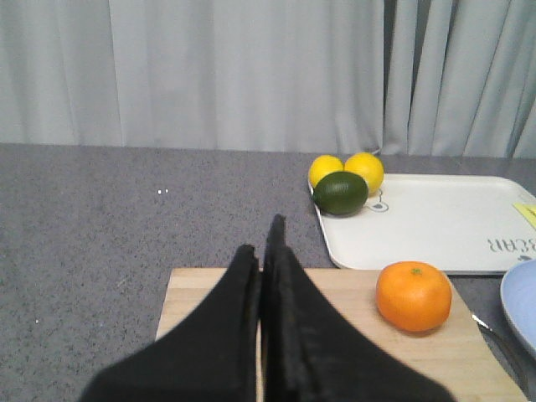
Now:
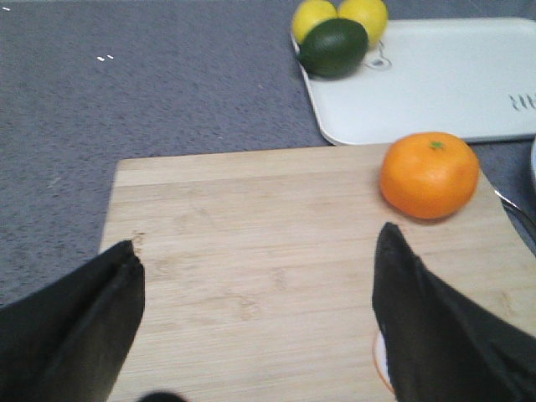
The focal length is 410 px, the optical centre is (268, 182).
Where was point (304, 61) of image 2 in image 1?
[317, 202]
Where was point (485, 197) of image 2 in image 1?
[463, 318]
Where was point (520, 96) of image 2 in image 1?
[496, 240]
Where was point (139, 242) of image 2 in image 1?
hidden
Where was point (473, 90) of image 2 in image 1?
[456, 233]
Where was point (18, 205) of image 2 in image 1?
[91, 300]
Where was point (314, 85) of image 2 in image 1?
[325, 220]
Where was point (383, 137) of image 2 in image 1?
[381, 265]
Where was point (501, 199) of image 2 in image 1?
[476, 322]
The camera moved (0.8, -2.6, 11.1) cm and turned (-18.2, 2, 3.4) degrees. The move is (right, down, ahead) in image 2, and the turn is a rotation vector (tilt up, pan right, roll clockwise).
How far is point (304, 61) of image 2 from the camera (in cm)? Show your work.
Match in image 1: (317, 202)
Lens distortion: small
Corrected for the turn = (317, 202) rotated by (18.2, -2, -3.4) degrees = (301, 67)
Parallax in y = 67 - 61 = 6 px, too small to triangulate
Depth ≈ 47.9 cm
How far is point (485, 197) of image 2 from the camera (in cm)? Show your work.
Match in image 1: (463, 318)
Lens distortion: small
Corrected for the turn = (463, 318) rotated by (18.2, -2, -3.4) degrees = (441, 172)
Parallax in x = 441 - 485 = -44 px
Pixels from centre = 441 - 268 = 173 px
Depth = (focal length * move right - pixels from centre * move ahead) / parallax = (410 * 0.8 - 173 * 11.1) / (-44) = (328 - 1920.3) / (-44) = -1592.3 / (-44) = 36.2 cm
